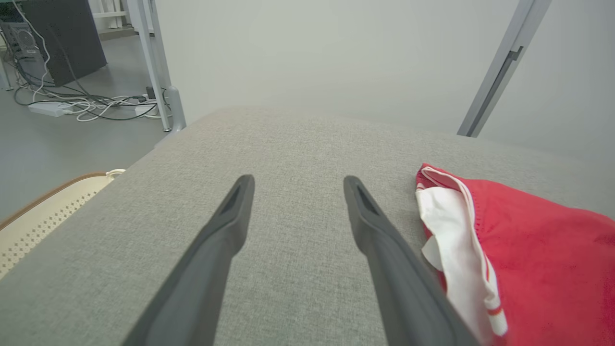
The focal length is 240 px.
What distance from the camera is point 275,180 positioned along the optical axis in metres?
0.271

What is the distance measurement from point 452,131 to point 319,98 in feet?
1.346

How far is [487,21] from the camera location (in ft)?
1.808

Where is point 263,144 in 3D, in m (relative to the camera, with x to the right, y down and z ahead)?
(-0.062, -0.031, 0.339)

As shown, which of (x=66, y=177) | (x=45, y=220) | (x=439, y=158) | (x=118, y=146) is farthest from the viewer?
(x=118, y=146)

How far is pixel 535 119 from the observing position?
2.106ft

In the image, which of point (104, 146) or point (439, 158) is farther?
point (104, 146)

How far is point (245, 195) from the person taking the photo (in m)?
0.090

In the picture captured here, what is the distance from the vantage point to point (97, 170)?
906mm

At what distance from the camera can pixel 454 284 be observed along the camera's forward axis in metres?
0.158

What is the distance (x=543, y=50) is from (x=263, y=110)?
0.694 metres

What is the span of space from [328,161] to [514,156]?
290 millimetres

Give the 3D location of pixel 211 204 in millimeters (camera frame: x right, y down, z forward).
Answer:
(-96, 39, 238)

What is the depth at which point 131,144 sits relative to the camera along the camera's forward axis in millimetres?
1062

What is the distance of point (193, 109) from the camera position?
906mm

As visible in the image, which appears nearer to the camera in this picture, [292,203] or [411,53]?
[292,203]

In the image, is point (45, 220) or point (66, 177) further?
point (66, 177)

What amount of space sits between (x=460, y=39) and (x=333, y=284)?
2.226ft

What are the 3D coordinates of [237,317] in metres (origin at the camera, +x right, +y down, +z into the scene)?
(-0.047, 0.103, 0.159)

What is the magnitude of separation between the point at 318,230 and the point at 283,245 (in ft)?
0.113

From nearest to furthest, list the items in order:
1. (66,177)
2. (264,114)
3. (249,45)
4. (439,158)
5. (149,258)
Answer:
(149,258) < (439,158) < (264,114) < (249,45) < (66,177)

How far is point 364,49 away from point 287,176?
52.2cm

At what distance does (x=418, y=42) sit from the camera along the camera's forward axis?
1.986 feet
